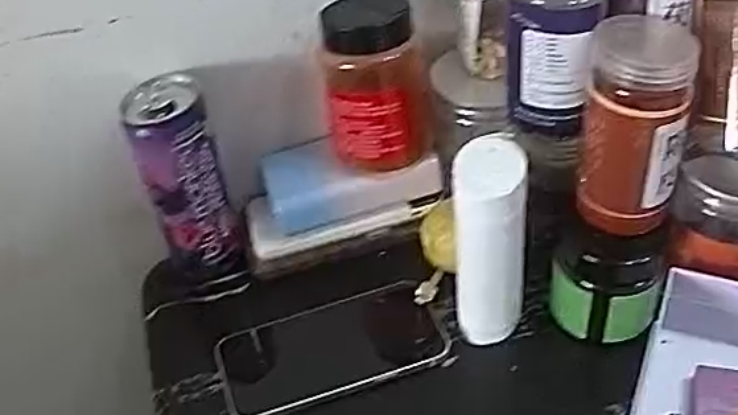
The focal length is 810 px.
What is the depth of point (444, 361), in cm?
51.3
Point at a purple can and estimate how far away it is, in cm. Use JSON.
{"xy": [167, 110], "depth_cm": 47.6}
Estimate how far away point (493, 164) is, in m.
0.445
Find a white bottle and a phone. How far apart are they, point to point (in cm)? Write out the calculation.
White bottle: at (489, 183), depth ≈ 43.6 cm
Phone: at (334, 349), depth ≈ 51.8 cm
Gap in the image plane ≈ 13.6 cm
Depth gap = 51.8 - 43.6 = 8.2 cm
Total distance = sqrt(gap in the image plane^2 + depth gap^2) = sqrt(13.6^2 + 8.2^2) = 15.9 cm
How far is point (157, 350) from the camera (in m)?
0.526
